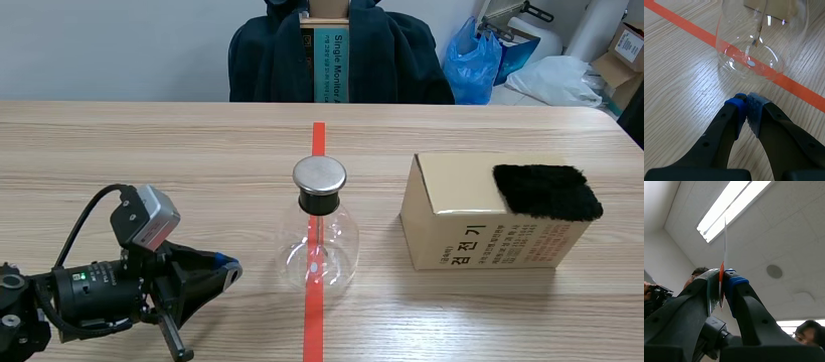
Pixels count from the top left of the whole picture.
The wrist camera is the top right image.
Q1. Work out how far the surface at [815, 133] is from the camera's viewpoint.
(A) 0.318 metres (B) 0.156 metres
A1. B

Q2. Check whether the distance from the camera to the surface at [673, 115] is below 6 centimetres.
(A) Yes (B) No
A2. B

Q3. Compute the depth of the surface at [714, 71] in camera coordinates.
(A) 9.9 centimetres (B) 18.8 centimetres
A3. B

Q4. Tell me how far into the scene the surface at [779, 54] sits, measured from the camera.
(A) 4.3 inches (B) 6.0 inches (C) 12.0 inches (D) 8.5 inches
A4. D

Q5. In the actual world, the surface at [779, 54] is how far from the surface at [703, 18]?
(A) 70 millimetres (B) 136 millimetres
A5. B

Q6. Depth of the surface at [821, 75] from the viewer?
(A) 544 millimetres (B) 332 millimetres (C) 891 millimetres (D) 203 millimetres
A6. D

